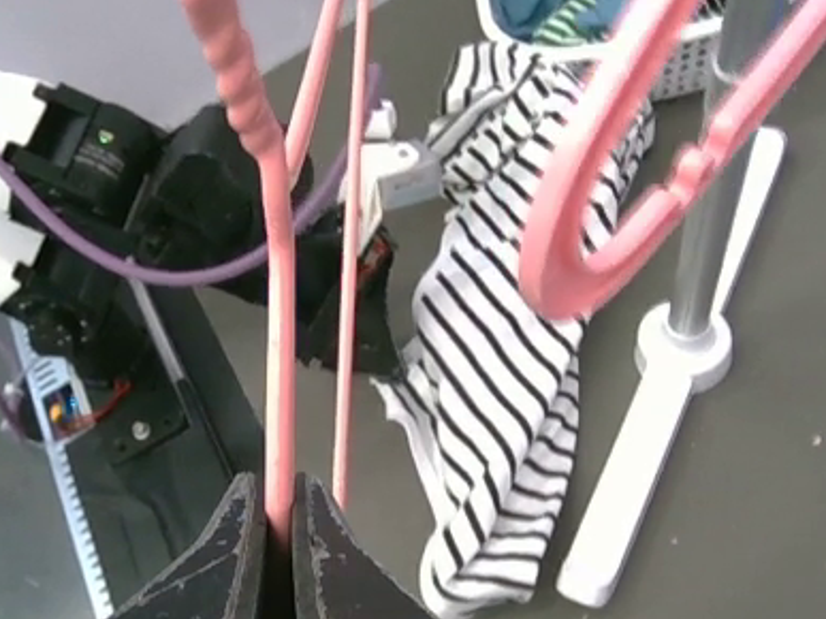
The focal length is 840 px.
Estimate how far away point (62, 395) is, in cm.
71.3
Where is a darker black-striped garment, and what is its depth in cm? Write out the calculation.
Pixel: (483, 398)
Edge pixels: (414, 328), (580, 339)
Size in pixels = sqrt((580 - 414)**2 + (339 - 328)**2) = 166 px
Real size ~ 11.1 cm
Depth = focal length * real size / size in pixels = 840 * 11.1 / 166 = 56.2 cm
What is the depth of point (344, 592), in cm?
9.2
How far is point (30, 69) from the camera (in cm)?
82.5
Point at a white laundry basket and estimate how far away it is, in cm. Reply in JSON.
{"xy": [686, 67], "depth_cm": 62.0}
